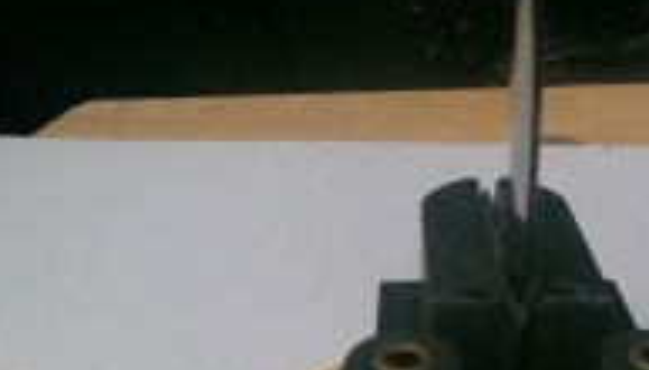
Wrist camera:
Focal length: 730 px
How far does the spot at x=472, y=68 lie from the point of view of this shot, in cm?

188.1 centimetres

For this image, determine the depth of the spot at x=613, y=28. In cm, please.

179.3 centimetres

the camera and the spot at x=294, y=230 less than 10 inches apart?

no

